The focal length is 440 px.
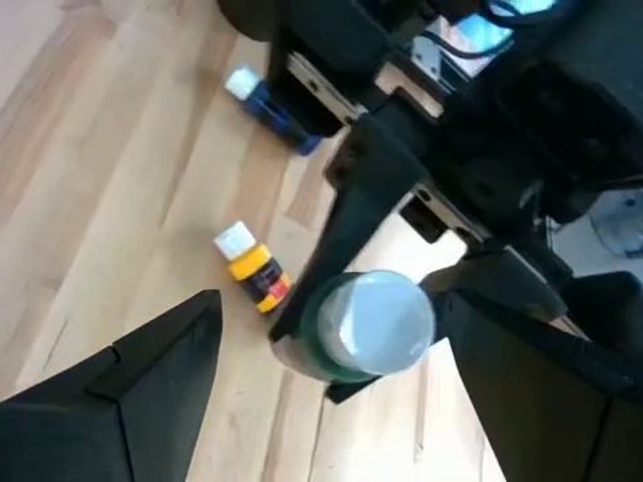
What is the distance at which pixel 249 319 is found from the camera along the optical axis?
1.148ft

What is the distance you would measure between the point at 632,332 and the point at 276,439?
0.874ft

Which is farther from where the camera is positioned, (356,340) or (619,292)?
(619,292)

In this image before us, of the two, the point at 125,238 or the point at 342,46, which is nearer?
the point at 342,46

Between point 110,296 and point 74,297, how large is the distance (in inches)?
0.87

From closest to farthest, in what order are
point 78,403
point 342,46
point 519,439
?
point 78,403, point 519,439, point 342,46

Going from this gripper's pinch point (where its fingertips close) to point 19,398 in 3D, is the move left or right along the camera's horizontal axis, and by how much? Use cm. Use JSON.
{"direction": "left", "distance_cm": 4.8}

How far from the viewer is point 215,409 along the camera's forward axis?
0.314 meters

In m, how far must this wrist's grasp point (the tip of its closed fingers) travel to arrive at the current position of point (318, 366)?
0.025

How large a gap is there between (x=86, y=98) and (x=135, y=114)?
3.6 cm

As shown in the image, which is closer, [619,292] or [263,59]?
[619,292]

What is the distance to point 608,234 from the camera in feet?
10.540

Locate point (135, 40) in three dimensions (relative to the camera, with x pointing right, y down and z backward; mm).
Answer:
(-151, -163, -347)

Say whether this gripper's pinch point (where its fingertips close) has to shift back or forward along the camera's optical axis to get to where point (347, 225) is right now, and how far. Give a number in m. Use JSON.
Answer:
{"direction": "forward", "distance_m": 0.040}

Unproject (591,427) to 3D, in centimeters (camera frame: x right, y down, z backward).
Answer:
(4.1, 2.8, -6.8)

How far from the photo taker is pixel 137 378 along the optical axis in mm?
63

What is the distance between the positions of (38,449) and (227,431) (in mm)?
300

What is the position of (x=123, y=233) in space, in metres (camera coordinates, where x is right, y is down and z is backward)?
(-0.140, -0.005, -0.304)

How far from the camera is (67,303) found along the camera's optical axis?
0.271m

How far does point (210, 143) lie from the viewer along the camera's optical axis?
368 millimetres

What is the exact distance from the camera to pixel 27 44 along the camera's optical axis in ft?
0.962

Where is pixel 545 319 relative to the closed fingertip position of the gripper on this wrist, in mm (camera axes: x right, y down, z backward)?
(67, 8, -36)

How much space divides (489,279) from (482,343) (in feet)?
0.177

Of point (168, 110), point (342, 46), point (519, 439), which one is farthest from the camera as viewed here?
point (168, 110)

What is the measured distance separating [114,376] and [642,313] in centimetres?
16.1

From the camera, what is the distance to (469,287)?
0.150m

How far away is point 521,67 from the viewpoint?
5.29 inches
